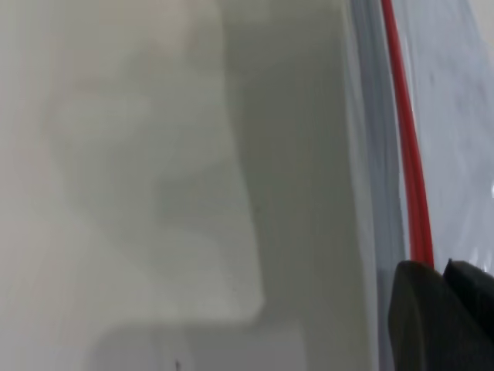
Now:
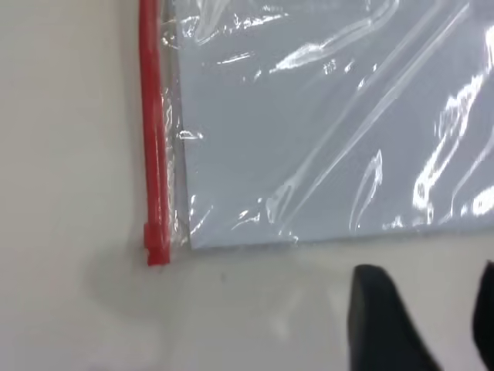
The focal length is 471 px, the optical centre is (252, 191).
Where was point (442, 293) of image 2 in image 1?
out of view
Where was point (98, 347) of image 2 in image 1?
out of view
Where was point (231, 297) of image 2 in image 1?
out of view
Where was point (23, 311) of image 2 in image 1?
out of view
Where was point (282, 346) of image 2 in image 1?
out of view
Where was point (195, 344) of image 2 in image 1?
out of view
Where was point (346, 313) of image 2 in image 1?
on the gripper
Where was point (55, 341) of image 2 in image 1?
out of view
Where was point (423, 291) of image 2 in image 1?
out of view
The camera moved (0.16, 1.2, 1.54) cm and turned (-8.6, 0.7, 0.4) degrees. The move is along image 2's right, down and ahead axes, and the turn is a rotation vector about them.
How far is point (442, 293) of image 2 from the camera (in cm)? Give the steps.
Same point in image 1: out of view, so can't triangulate
Depth by eye ≈ 22.5 cm
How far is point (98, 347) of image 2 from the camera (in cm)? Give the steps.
Same point in image 1: out of view, so can't triangulate
Depth by eye ≈ 19.6 cm
